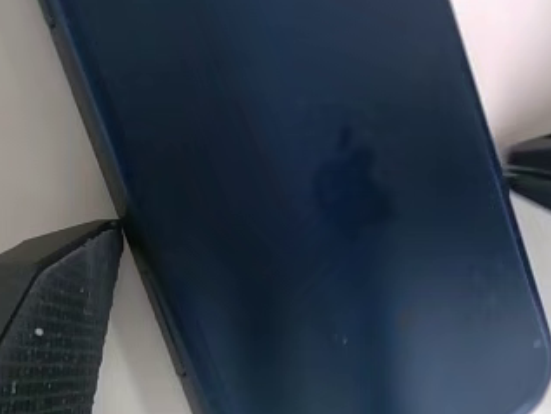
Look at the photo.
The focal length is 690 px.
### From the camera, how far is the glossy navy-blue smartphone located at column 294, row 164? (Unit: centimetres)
10.6 cm

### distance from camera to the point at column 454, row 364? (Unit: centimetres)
12.2 cm

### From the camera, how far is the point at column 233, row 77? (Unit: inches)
4.0 in

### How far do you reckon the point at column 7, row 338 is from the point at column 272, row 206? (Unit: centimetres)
4.7 cm

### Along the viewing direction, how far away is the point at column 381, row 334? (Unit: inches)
4.5 in

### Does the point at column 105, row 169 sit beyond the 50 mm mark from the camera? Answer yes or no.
yes

